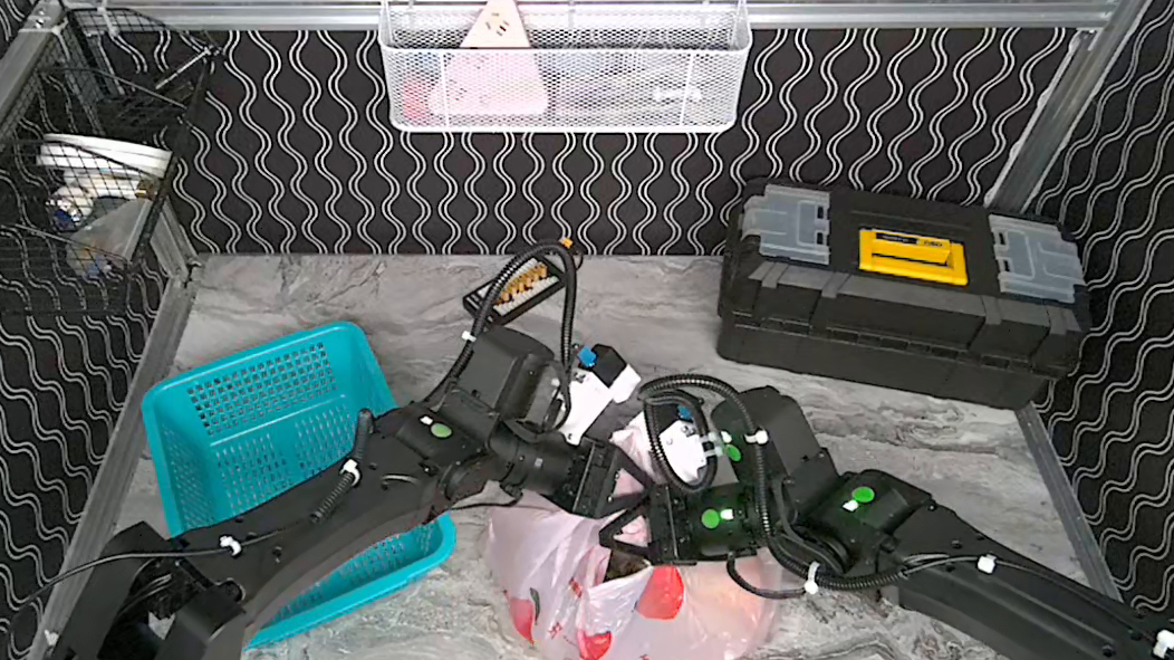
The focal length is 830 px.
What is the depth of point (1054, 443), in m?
1.089
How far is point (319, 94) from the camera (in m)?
1.067
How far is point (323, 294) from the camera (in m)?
1.195
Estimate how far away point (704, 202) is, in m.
1.198
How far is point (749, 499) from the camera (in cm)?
66.9
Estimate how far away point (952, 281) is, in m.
0.963
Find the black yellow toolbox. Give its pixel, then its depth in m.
(1006, 290), 0.955 m
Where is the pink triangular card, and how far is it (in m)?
(469, 83), 0.889 m
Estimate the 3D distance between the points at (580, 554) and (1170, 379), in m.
0.642
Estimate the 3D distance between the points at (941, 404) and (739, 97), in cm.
47.8
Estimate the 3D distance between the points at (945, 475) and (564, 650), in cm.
53.6
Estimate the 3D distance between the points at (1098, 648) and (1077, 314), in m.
0.591
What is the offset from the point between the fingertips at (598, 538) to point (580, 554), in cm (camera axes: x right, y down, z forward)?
-1.5, 2.0, 2.2
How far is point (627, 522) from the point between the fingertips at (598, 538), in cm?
3.9
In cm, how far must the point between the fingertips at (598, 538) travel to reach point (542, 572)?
7.3
